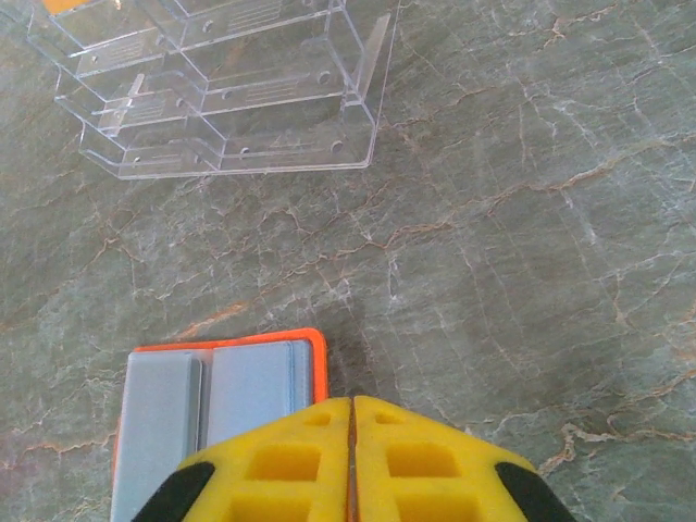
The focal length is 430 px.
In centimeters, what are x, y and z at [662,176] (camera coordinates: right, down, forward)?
(10.9, -2.8, 14.7)

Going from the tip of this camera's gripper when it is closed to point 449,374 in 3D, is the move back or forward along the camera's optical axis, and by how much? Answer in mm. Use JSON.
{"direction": "forward", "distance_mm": 71}

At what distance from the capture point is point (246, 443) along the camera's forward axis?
70 mm

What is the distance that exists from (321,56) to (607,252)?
15.1 cm

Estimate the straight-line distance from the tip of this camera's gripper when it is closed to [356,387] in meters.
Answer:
0.089

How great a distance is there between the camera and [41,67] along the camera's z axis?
0.404 m

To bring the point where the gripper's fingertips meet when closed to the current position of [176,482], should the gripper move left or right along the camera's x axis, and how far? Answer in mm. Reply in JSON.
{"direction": "left", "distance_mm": 25}

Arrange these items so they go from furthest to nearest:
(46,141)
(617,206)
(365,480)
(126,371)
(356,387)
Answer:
(46,141) → (126,371) → (356,387) → (617,206) → (365,480)

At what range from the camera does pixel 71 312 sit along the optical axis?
28.6 cm

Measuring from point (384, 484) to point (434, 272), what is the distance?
124 millimetres

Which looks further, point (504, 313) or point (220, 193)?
point (220, 193)

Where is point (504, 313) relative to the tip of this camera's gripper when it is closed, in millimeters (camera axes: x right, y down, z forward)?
(57, -14, 67)

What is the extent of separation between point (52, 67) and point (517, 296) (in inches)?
17.98

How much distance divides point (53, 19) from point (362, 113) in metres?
0.194

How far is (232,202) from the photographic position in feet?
0.790

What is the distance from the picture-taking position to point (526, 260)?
161 millimetres

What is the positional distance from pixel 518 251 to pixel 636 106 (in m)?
0.069

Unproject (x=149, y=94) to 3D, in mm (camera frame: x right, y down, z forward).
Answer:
(-124, -100, 257)

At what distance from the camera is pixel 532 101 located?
0.175 metres

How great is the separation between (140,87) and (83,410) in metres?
0.201

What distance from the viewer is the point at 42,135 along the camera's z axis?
1.212 feet

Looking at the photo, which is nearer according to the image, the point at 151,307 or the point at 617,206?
the point at 617,206

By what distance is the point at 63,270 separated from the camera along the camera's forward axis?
0.302 metres

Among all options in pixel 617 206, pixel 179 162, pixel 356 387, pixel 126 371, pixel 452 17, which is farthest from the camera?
pixel 179 162

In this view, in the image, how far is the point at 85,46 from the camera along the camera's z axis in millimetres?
252

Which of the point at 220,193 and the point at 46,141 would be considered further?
the point at 46,141

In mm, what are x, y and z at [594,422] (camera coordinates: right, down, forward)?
(80, 54, 139)
